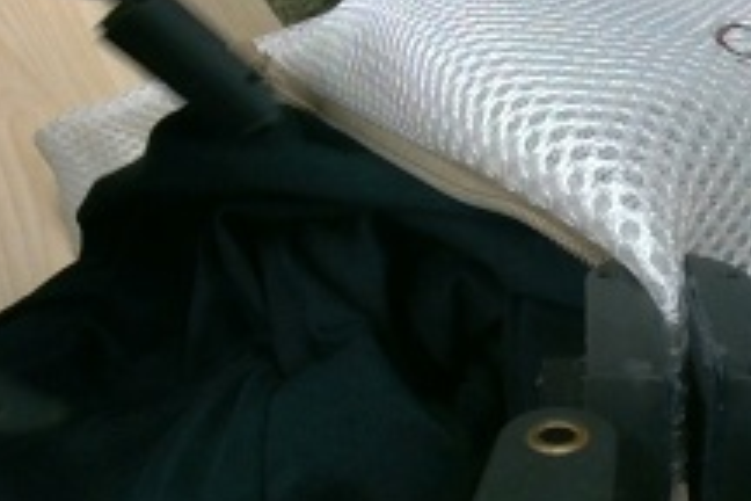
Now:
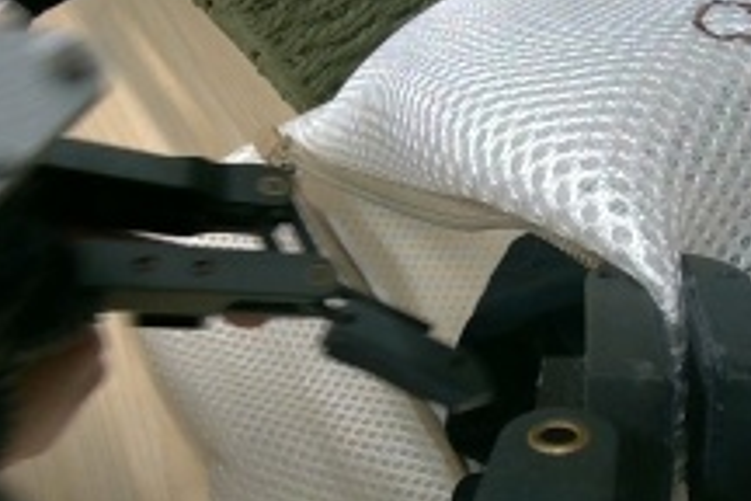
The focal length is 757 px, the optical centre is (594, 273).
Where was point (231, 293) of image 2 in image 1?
moved
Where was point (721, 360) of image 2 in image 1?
on the gripper
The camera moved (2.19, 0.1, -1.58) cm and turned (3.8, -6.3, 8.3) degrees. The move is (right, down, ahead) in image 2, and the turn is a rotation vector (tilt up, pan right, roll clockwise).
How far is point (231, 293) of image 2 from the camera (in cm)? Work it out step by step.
Match in image 1: it moved, so can't triangulate
Estimated depth ≈ 15.8 cm
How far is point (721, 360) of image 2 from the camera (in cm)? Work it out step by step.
Match in image 1: it moves with the camera, so can't triangulate
Estimated depth ≈ 8.2 cm
